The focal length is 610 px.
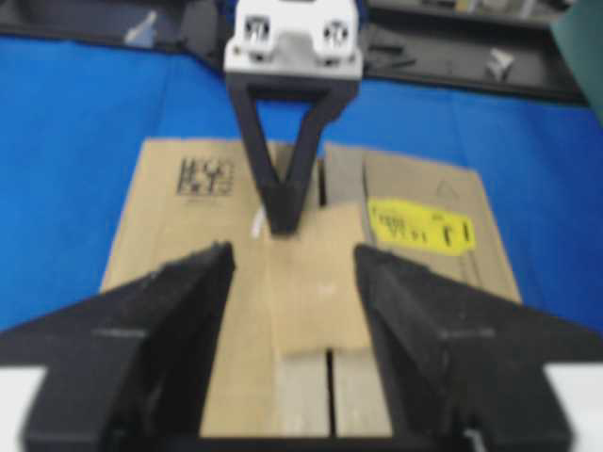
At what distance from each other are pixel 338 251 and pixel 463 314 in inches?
8.35

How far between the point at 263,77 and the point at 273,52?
1.4cm

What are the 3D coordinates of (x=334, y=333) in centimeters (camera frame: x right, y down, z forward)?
(1.7, 4.5, 27.7)

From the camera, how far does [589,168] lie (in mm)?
612

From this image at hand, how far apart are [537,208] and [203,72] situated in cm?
36.4

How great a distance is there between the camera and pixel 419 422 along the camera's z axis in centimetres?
11.8

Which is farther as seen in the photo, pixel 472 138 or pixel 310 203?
pixel 472 138

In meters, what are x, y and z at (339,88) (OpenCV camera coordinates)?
(0.020, -0.069, 0.288)

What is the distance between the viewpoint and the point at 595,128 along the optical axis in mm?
669

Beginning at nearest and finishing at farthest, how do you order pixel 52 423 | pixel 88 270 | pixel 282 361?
pixel 52 423, pixel 282 361, pixel 88 270

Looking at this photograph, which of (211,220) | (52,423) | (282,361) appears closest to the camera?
(52,423)

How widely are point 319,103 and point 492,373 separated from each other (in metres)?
0.23

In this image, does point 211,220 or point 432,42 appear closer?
point 211,220

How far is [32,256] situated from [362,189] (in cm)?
24.6

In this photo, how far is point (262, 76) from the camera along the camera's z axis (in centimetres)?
28.5

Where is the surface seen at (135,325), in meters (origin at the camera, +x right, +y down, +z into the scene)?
(-0.026, 0.014, 0.097)

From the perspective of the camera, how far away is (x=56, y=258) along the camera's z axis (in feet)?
1.45

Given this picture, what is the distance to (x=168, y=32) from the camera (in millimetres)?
707

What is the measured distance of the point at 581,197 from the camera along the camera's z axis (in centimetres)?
57.5

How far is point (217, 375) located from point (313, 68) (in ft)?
0.47

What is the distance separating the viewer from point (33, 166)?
1.671 feet

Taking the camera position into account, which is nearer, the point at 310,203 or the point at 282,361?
the point at 282,361

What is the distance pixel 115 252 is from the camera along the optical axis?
1.001ft
